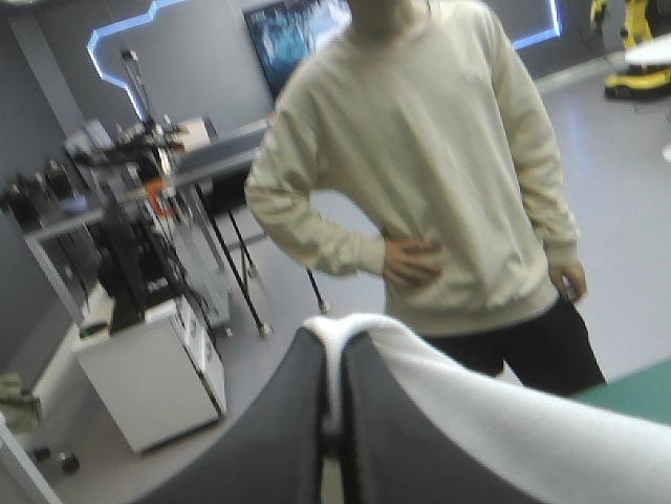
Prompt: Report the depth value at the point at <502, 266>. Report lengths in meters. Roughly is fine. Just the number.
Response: 0.95

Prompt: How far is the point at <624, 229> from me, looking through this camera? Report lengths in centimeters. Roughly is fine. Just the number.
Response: 259

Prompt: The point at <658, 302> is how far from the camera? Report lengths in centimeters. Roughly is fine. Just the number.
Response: 205

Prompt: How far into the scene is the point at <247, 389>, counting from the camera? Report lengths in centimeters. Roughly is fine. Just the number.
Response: 247

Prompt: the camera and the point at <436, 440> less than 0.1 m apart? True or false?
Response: true

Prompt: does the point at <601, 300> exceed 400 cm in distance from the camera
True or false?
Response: false

